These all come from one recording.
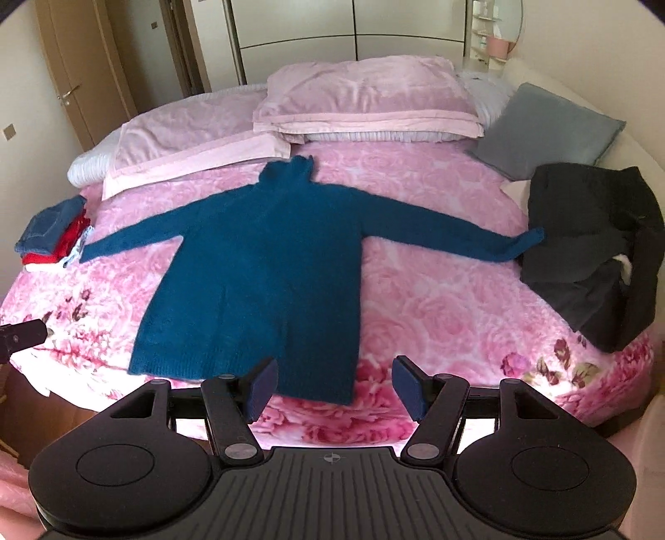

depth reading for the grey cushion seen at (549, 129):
66.9cm
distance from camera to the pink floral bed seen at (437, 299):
56.5cm
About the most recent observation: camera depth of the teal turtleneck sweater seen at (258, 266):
63.9cm
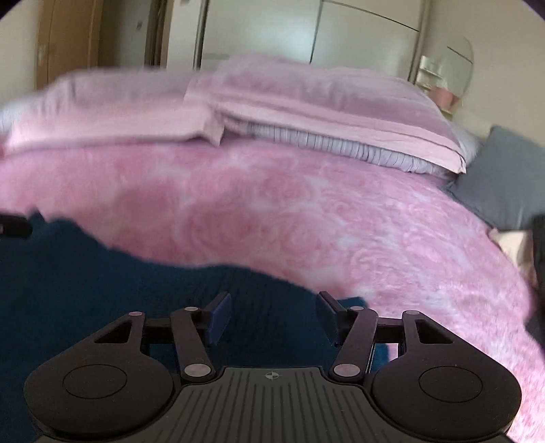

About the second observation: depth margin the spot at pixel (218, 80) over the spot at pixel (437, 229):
10.8cm
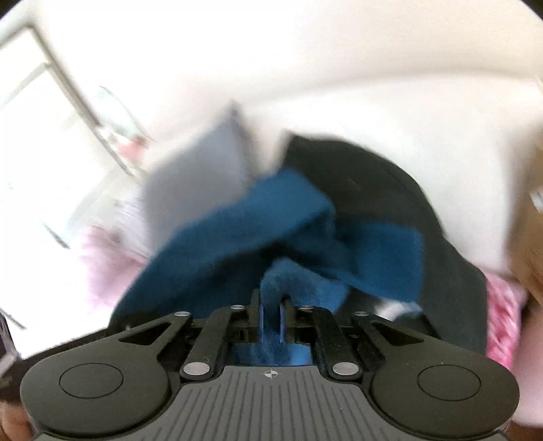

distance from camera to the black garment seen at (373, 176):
29.8cm
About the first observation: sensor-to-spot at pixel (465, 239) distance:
65.9cm
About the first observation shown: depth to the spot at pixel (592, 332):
44.8cm
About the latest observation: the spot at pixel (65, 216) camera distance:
151.7cm
